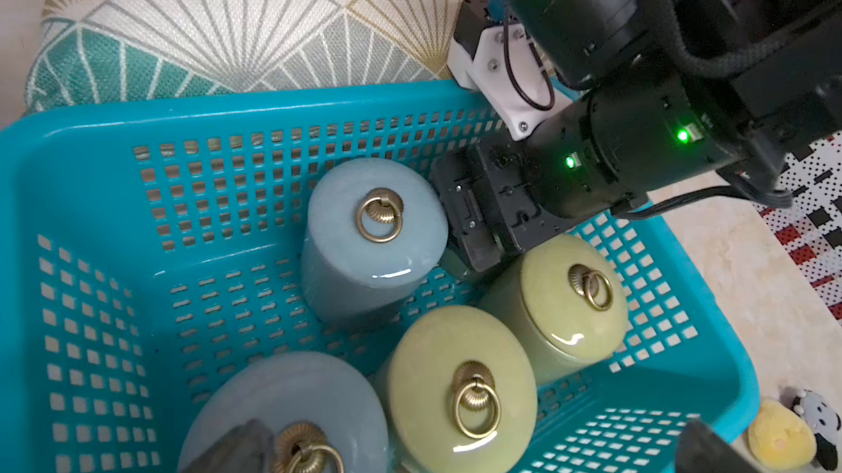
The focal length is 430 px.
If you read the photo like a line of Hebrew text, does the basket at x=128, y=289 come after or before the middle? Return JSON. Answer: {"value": "after"}
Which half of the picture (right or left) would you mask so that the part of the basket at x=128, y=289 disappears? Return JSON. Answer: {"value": "left"}
